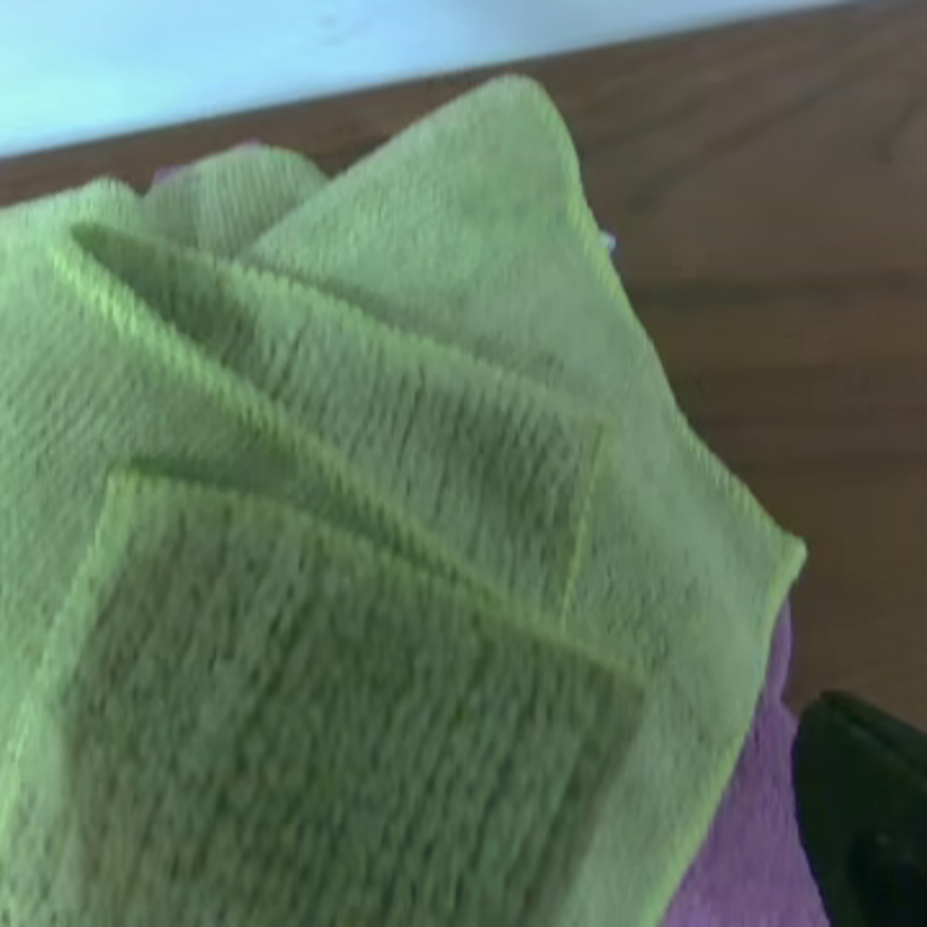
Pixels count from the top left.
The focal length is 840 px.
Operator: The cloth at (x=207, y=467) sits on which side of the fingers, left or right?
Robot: It's left for the cloth at (x=207, y=467).
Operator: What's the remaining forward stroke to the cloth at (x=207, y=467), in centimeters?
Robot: I'd say 5.5 centimeters.
